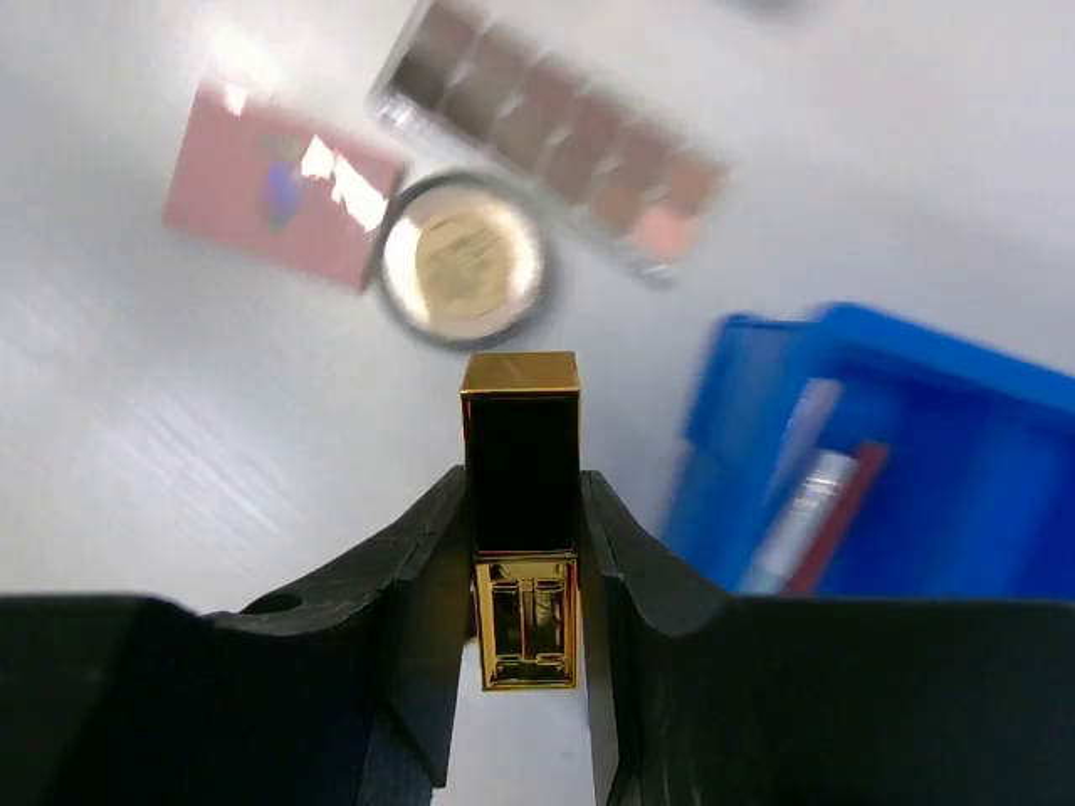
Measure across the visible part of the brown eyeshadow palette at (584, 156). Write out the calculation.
Actual size ≈ 12.4 cm
Endpoints: (397, 42), (697, 225)
Size in pixels = √((697 − 397)² + (225 − 42)²) = 351 px
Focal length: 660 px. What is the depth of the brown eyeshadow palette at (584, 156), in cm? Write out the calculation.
Depth = focal length × actual size / size in pixels = 660 × 12.4 / 351 = 23.3 cm
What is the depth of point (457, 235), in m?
0.217
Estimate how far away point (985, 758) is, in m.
0.029
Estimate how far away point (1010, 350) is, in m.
0.267
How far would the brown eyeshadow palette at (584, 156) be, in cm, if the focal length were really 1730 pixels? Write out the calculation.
Depth = focal length × actual size / size in pixels = 1730 × 12.4 / 351 = 61.1 cm
